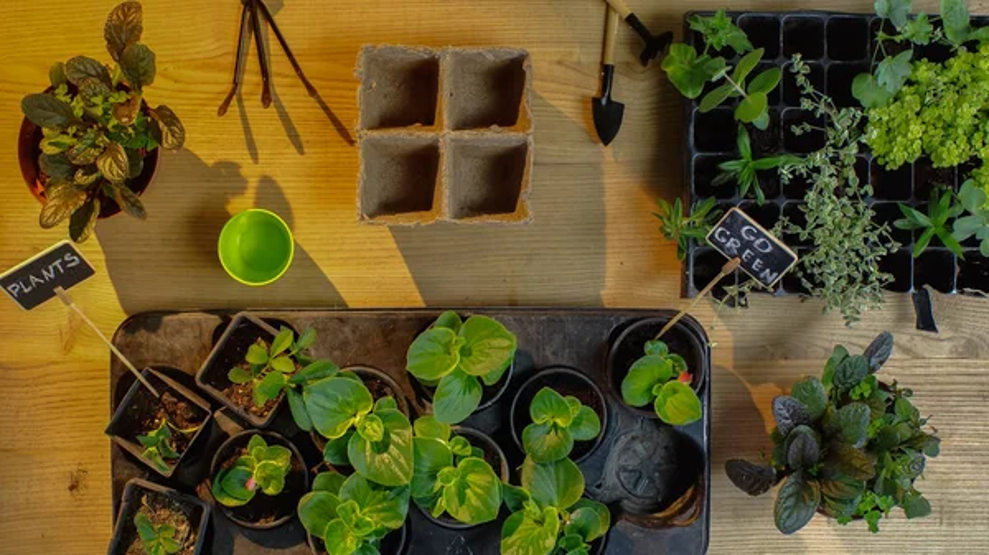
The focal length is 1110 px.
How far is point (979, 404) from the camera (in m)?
0.971
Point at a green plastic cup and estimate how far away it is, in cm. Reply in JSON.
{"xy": [256, 247], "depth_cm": 93.1}
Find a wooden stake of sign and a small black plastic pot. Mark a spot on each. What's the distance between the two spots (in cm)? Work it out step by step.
Wooden stake of sign: at (104, 338), depth ≈ 88.3 cm
Small black plastic pot: at (233, 358), depth ≈ 91.6 cm
Difference in the image plane ≈ 9.7 cm
Depth difference = 91.6 - 88.3 = 3.3 cm
Distance = √(difference in the image plane² + depth difference²) = √(9.7² + 3.3²) = 10.2 cm
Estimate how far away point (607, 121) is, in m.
0.952
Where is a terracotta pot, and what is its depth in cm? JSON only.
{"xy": [35, 172], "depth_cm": 91.7}
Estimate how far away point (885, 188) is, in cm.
93.5
